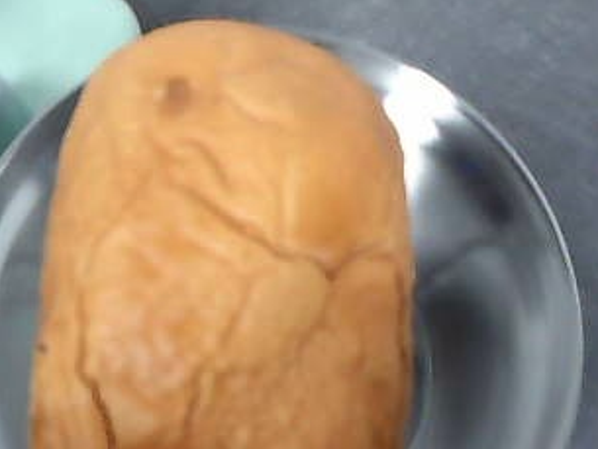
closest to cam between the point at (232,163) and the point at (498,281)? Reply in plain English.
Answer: Closer: the point at (232,163)
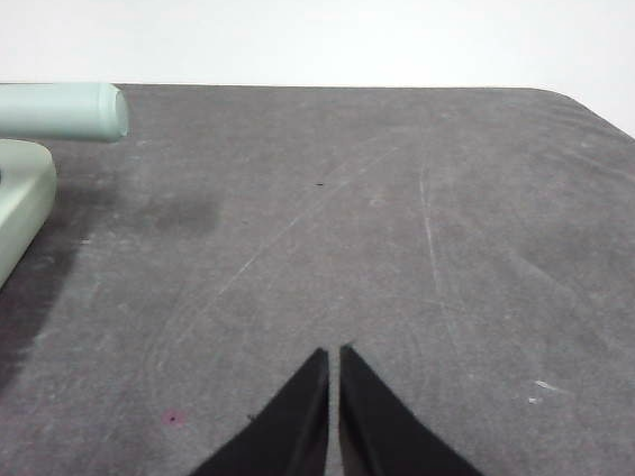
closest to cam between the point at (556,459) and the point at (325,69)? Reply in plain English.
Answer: Closer: the point at (556,459)
